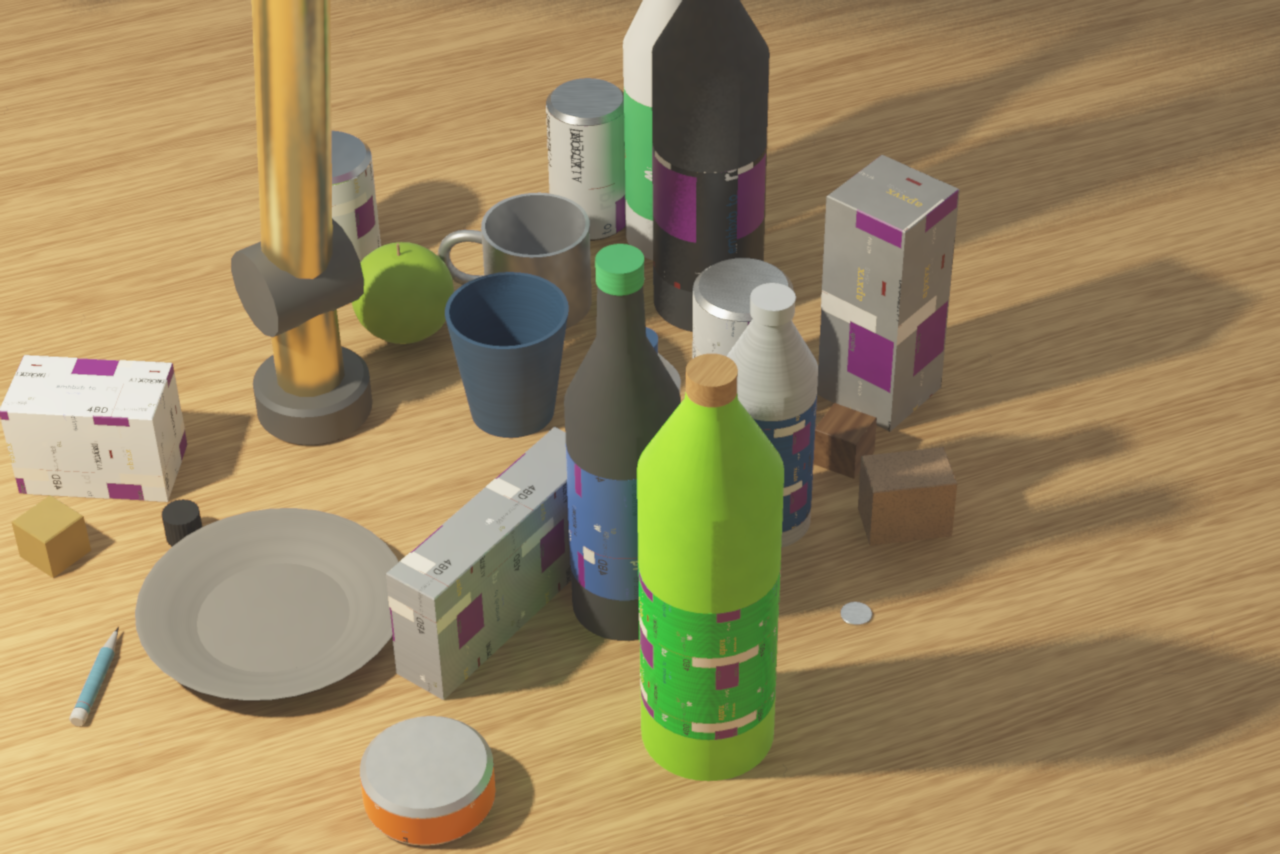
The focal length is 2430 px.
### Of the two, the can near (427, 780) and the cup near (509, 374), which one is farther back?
The cup

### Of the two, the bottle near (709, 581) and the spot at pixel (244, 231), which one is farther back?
The spot at pixel (244, 231)

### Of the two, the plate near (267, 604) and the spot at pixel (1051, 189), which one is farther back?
The spot at pixel (1051, 189)

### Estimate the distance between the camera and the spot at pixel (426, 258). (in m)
1.88 meters

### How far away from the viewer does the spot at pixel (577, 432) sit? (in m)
1.56 meters

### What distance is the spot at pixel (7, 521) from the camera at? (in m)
1.77 meters

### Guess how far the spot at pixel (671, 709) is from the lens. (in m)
1.54 meters

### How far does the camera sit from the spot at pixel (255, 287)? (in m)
1.75 meters

